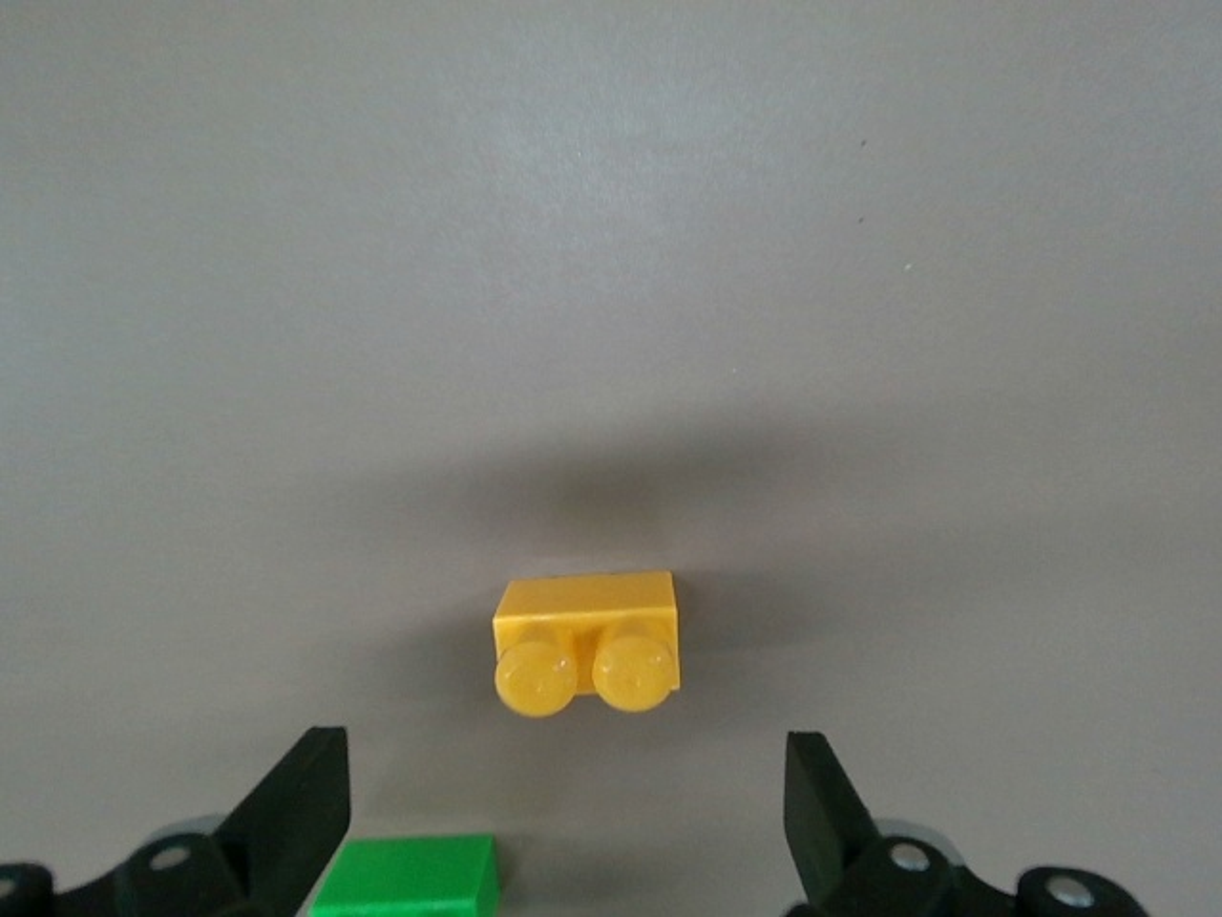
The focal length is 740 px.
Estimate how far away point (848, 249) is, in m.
0.257
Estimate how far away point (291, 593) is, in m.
0.286
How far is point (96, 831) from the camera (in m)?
0.309
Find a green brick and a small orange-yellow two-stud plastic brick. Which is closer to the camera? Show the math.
Green brick: at (388, 877), depth ≈ 29.0 cm
Small orange-yellow two-stud plastic brick: at (575, 635), depth ≈ 25.4 cm
Compare the depths: 25.4 < 29.0
Closer: small orange-yellow two-stud plastic brick
